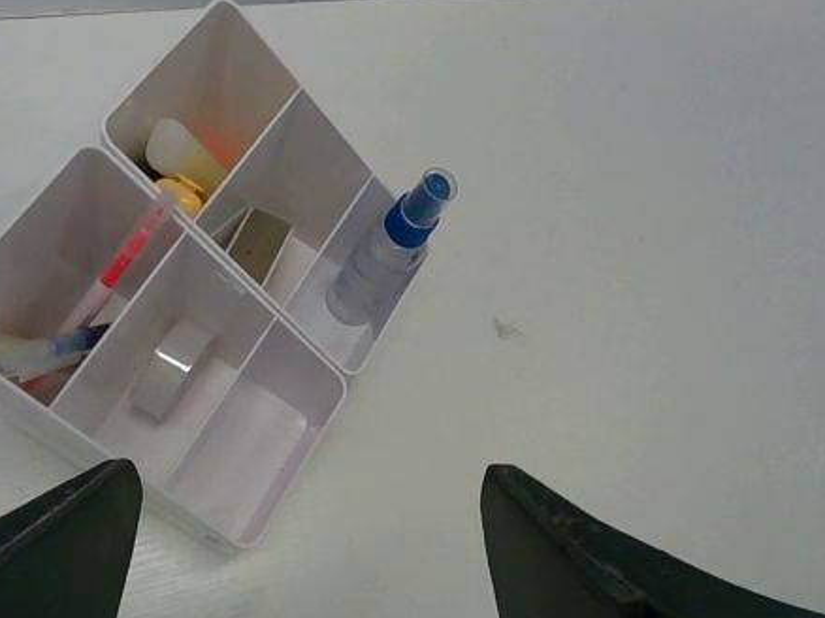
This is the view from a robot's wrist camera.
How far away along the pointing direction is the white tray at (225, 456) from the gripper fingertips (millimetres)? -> 144
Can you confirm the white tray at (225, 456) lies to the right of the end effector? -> no
